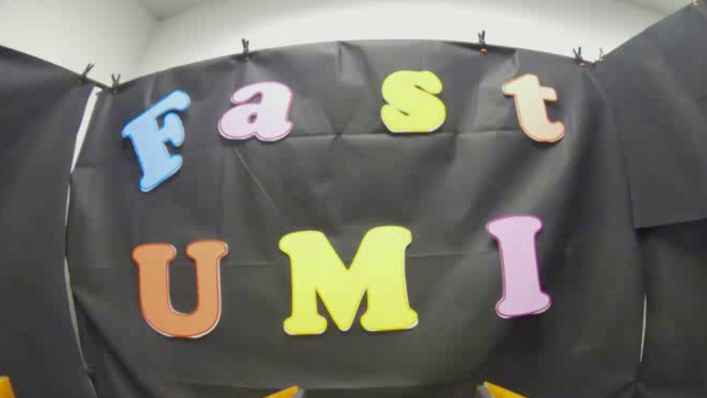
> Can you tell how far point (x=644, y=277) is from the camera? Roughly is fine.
76 centimetres.
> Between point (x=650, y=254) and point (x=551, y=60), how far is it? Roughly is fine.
90 centimetres.
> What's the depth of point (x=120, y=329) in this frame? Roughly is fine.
81 centimetres.
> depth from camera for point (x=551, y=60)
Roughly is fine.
109 centimetres.
